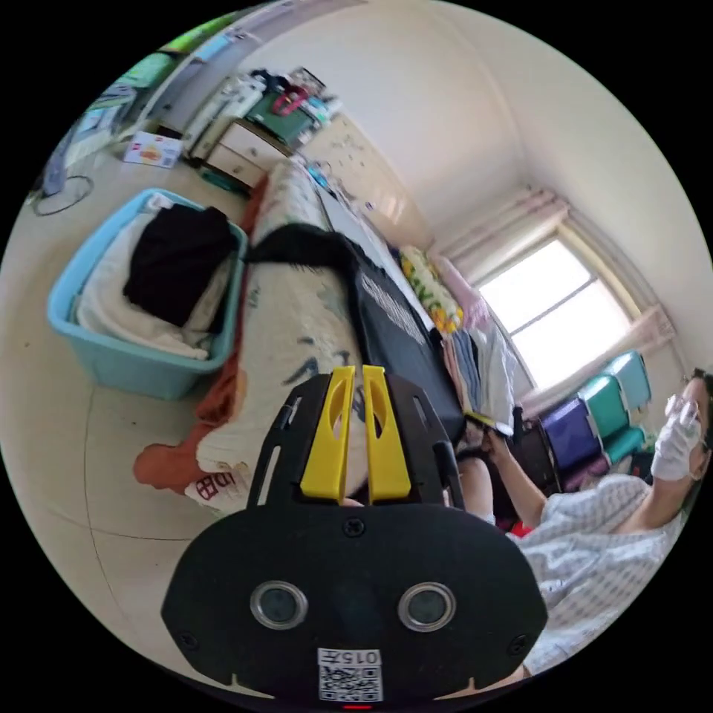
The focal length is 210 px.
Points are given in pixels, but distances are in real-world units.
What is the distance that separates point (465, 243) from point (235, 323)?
2698mm

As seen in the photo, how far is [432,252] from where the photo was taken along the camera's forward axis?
2401 mm

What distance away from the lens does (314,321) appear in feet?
0.830

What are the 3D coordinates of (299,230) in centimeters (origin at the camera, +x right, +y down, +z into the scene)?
(-11.7, -26.1, 35.2)

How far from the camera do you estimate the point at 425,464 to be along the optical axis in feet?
0.218

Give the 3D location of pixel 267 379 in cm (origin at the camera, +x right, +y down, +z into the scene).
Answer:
(-9.8, 1.8, 21.0)

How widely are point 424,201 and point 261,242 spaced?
2.588m

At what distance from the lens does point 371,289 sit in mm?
467

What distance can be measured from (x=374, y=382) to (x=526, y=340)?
2.459 meters

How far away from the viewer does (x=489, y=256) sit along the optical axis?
1922 mm

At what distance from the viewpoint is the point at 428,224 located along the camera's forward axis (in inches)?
89.67

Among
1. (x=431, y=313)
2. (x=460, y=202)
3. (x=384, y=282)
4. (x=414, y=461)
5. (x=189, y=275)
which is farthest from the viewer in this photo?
(x=460, y=202)

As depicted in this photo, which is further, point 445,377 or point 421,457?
point 445,377

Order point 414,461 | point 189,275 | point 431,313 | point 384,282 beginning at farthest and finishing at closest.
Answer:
point 431,313 → point 384,282 → point 189,275 → point 414,461

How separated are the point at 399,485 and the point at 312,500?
30mm

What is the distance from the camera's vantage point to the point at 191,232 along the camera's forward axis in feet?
1.093

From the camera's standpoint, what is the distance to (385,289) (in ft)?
1.931

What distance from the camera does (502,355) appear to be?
701 mm

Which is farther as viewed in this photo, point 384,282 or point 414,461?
point 384,282

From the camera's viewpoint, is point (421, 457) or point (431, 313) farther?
point (431, 313)

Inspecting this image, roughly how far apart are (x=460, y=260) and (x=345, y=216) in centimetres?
173.6

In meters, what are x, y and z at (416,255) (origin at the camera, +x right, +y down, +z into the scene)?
(0.569, -1.072, 1.861)

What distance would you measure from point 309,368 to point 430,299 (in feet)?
5.386
